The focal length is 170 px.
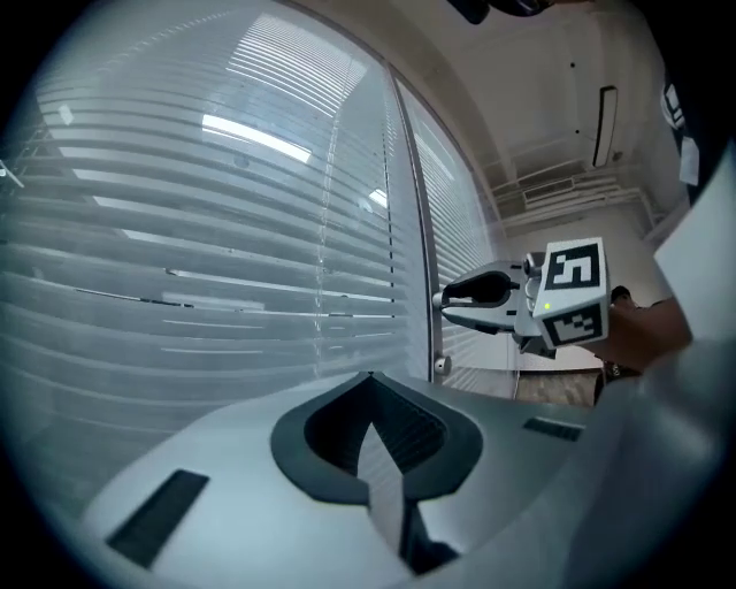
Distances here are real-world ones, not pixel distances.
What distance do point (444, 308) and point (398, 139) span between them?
0.368m

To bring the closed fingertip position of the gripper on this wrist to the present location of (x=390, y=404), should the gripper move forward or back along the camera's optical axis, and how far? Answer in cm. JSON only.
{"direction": "back", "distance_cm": 2.8}

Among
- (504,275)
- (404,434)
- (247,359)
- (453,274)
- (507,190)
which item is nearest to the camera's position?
(404,434)

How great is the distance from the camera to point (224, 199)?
103 millimetres

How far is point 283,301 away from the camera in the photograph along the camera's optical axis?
0.133 meters

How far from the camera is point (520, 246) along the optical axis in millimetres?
2203

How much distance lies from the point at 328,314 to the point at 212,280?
0.100 m

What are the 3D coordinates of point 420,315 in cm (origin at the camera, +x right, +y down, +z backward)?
(7.6, 3.4, -25.0)

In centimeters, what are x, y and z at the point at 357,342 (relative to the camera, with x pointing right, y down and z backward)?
(-1.2, 5.2, -17.8)

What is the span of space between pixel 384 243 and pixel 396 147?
239 millimetres

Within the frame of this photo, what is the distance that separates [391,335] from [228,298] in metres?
0.175

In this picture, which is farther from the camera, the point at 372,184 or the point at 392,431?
the point at 372,184

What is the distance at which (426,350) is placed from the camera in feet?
0.806

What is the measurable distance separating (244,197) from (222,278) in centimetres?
7.0

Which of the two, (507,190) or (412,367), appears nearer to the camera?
(412,367)

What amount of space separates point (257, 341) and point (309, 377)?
0.182 ft

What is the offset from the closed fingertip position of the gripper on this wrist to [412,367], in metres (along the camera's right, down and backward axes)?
(0.052, 0.050, -0.115)

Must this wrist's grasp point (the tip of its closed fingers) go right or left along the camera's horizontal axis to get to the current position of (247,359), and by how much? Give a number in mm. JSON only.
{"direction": "left", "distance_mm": 96}

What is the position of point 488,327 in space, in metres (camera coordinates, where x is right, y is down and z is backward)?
(0.137, 0.040, -0.174)

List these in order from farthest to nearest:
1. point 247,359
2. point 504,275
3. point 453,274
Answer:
point 453,274 > point 504,275 > point 247,359

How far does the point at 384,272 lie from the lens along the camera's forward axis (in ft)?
0.717

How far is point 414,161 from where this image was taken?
30.3 centimetres

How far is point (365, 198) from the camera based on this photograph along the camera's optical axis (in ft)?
0.700

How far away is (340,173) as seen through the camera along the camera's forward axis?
0.628 feet

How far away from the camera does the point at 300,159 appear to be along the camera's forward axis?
0.154 metres

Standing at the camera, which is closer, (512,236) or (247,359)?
(247,359)

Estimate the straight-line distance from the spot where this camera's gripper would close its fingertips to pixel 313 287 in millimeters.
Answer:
93
